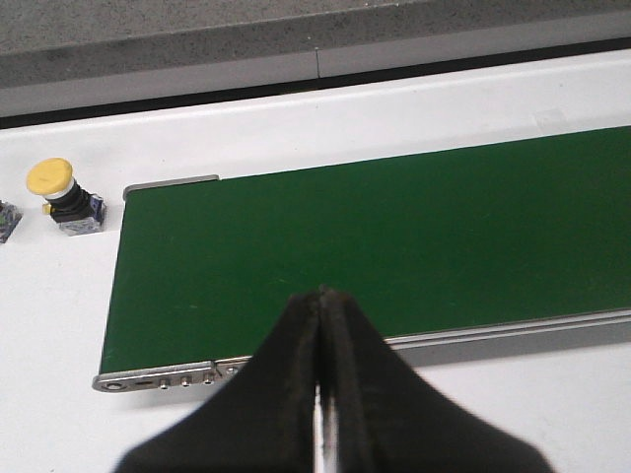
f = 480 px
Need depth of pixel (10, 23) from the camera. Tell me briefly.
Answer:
I'd estimate 49.2 centimeters.
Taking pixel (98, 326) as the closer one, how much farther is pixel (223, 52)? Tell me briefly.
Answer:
Just about 8.1 centimeters.
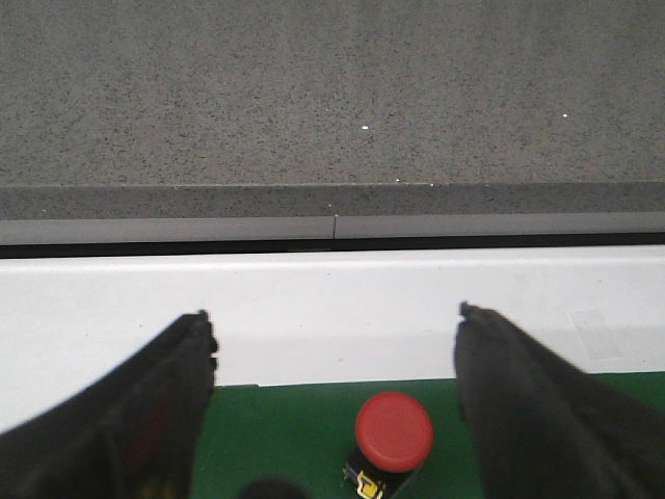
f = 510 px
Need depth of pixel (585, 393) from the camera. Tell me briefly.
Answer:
I'd estimate 7.8 centimeters.
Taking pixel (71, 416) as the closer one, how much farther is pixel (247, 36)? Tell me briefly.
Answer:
Just about 51.9 centimeters.
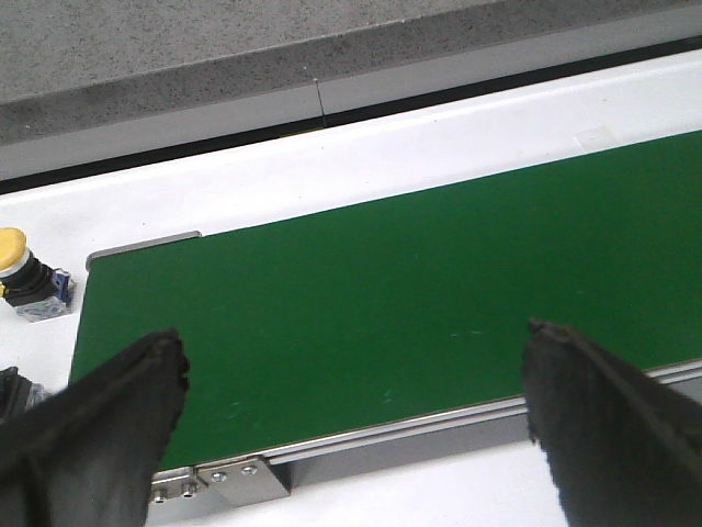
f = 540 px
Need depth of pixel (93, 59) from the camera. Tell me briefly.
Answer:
I'd estimate 46.5 centimeters.
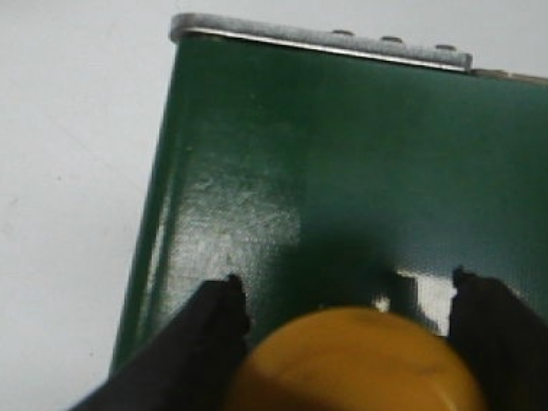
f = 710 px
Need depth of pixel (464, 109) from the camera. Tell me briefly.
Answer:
I'd estimate 18.0 centimeters.
